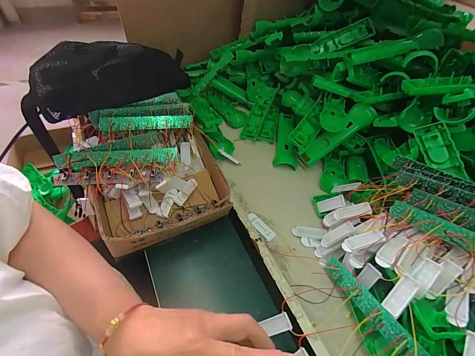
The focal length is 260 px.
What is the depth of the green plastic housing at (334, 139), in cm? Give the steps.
Opposite edges: (300, 158), (372, 107)
Actual size ≈ 17.1 cm
Size in the image = √((372 - 300)² + (158 - 107)²) = 88 px
Distance = focal length × actual size / size in the image = 260 × 17.1 / 88 = 50.5 cm
